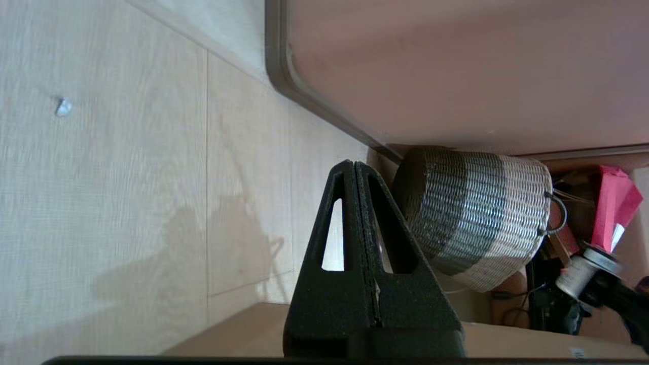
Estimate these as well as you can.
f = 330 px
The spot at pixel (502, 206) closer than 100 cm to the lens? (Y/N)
Y

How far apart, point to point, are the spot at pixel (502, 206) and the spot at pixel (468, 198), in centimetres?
Approximately 8.1 cm.

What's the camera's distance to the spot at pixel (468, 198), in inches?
It's roughly 30.7 in from the lens.

